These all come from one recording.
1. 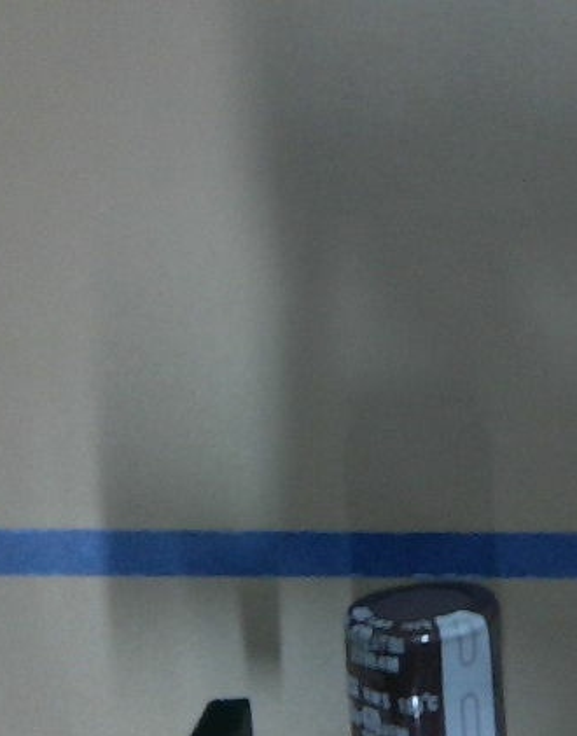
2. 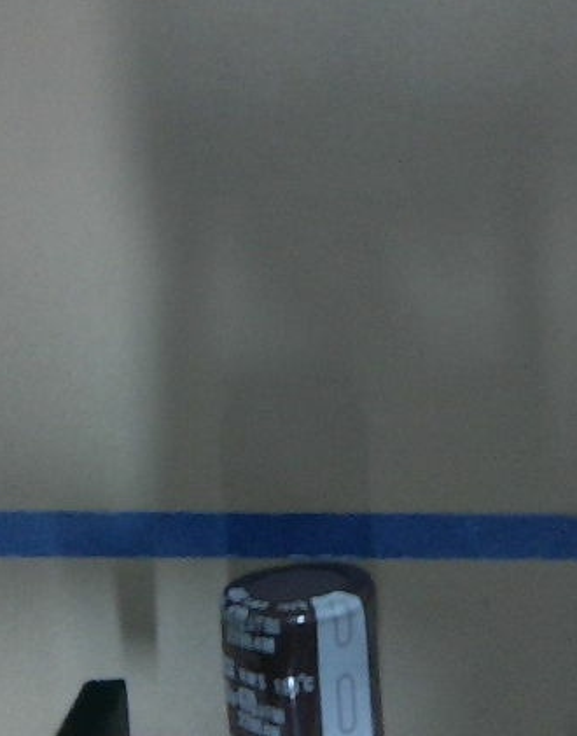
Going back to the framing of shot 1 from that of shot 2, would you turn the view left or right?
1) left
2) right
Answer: 1
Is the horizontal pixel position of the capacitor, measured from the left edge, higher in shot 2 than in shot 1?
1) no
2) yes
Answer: 1
